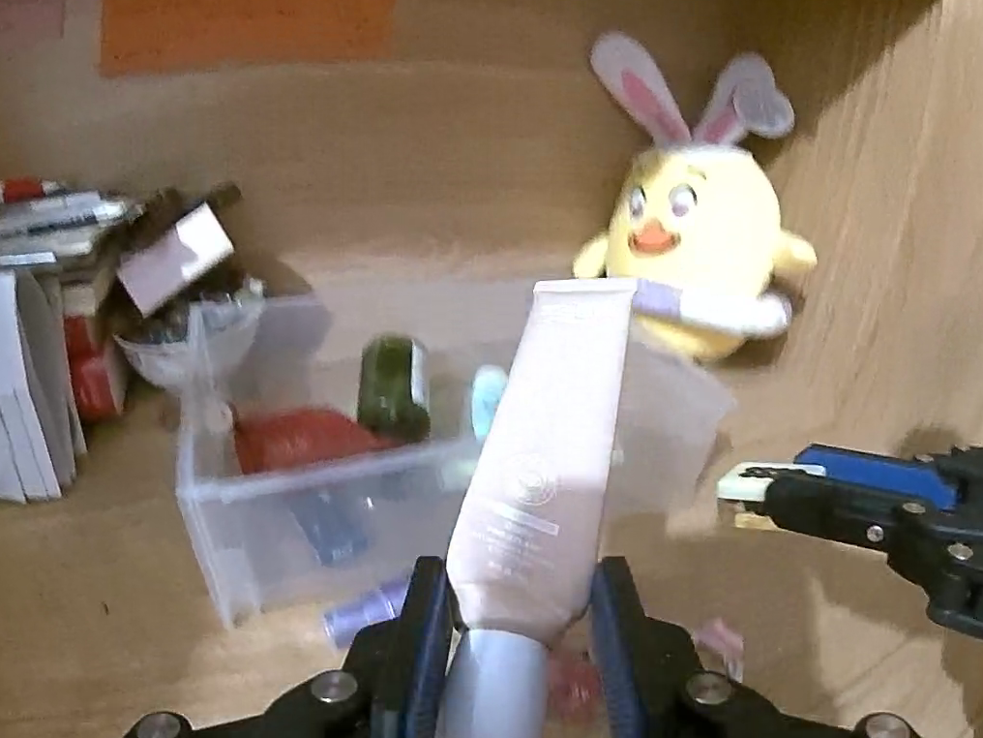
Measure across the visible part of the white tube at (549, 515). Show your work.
Physical size ~ 2.8 cm
Edge pixels: (466, 496), (599, 527)
Apparent size = sqrt((599 - 466)**2 + (527 - 496)**2) = 137 px
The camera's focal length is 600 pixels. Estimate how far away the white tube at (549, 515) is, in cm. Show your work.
Depth = focal length * physical size / apparent size = 600 * 2.8 / 137 = 12.3 cm
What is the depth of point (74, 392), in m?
0.283
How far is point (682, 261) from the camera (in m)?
0.413
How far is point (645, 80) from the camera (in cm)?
42.1
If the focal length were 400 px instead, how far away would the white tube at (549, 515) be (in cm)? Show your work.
Depth = focal length * physical size / apparent size = 400 * 2.8 / 137 = 8.2 cm
